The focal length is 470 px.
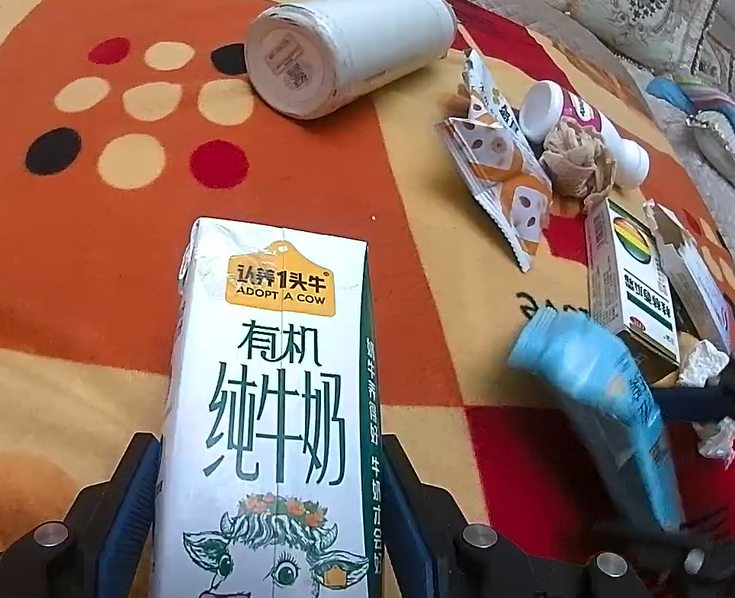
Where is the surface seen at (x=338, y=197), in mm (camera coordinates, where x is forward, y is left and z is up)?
(219, 13, 48)

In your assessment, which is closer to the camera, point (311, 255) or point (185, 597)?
point (185, 597)

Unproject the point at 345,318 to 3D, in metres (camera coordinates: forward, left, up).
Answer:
(0.113, 0.005, -0.005)

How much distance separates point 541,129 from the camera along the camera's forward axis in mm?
298

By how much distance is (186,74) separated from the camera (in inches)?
9.35

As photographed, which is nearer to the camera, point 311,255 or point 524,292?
point 311,255

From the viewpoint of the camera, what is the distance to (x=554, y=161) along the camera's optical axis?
0.885 ft

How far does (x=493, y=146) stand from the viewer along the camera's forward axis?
0.710 feet

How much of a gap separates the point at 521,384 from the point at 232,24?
11.61 inches

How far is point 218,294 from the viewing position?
0.345 feet

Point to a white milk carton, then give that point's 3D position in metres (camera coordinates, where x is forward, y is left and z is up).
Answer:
(271,445), at (0.091, 0.019, -0.030)

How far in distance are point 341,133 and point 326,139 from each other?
0.012m

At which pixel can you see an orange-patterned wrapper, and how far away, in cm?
(492, 171), 22.4 cm

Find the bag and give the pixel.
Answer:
[607,399]

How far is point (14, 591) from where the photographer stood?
4.7cm

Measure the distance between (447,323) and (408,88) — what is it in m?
0.184

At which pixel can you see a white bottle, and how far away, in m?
(346, 49), 0.204 m

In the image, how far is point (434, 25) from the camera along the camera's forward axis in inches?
10.74

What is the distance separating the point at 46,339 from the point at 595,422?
0.196m

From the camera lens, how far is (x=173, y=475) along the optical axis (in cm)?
8.1

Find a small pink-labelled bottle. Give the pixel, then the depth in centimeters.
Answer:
(592, 118), 29.5 centimeters

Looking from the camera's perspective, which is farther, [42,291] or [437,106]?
[437,106]
